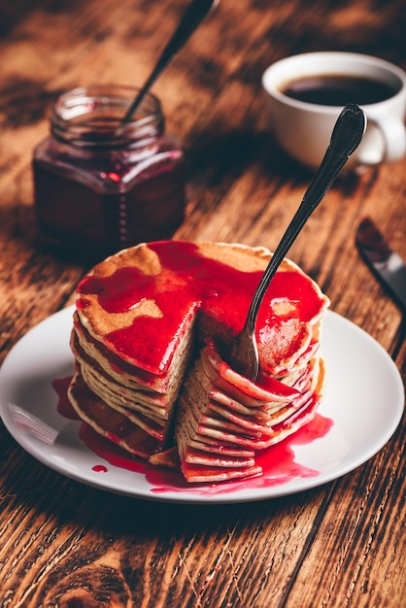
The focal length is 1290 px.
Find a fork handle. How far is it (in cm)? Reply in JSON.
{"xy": [314, 193], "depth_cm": 54.3}
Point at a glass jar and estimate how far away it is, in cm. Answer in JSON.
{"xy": [107, 175], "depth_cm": 68.9}
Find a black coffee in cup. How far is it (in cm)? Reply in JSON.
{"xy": [338, 89], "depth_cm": 81.3}
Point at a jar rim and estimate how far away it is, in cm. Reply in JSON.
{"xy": [105, 117], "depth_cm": 74.9}
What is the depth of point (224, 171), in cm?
82.1
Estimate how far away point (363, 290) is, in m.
0.71
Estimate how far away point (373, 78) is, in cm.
81.7
